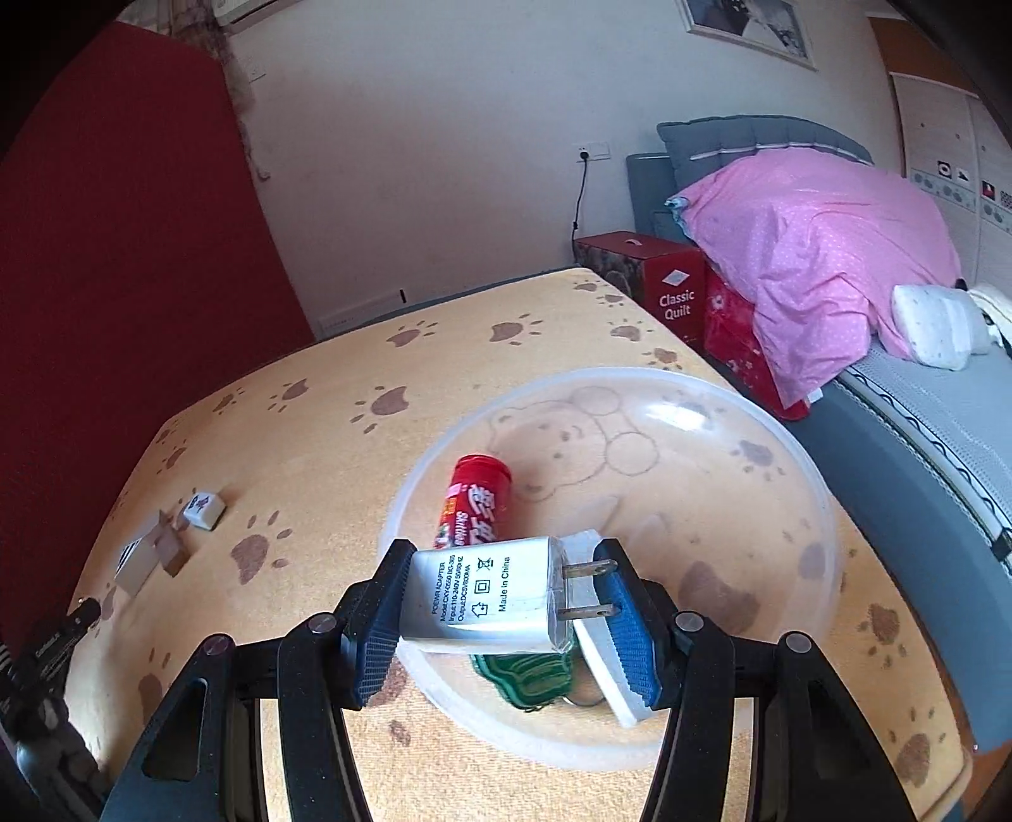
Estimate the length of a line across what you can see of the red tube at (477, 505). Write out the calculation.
Actual size ≈ 3.0 cm
Edge pixels: (445, 496), (501, 512)
Size in the image = sqrt((501 - 445)^2 + (512 - 496)^2) = 58 px
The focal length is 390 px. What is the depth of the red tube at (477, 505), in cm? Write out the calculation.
Distance from the camera = focal length * actual size / size in the image = 390 * 3.0 / 58 = 20.2 cm
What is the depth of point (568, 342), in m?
0.35
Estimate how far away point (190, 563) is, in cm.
23.6
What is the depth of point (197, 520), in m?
0.26
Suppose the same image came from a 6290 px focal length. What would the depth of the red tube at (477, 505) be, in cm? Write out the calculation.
Distance from the camera = focal length * actual size / size in the image = 6290 * 3.0 / 58 = 325.3 cm
